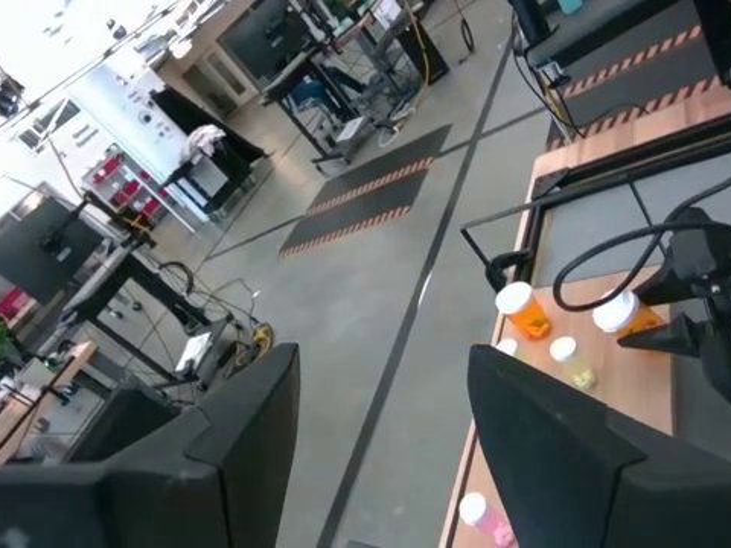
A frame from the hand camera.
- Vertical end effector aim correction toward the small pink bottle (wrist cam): down
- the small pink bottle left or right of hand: right
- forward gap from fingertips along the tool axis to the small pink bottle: 10 in
